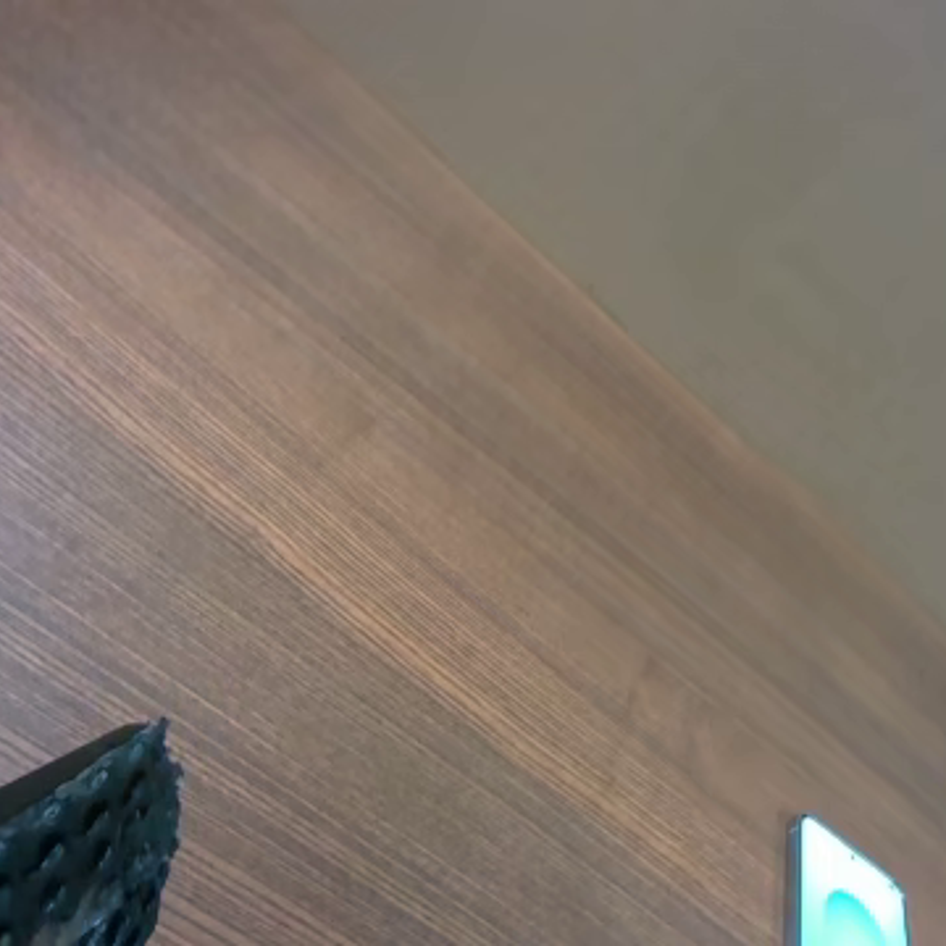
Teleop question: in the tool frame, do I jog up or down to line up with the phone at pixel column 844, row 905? Down.
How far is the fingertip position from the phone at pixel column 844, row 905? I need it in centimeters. Roughly 32.7 centimeters.
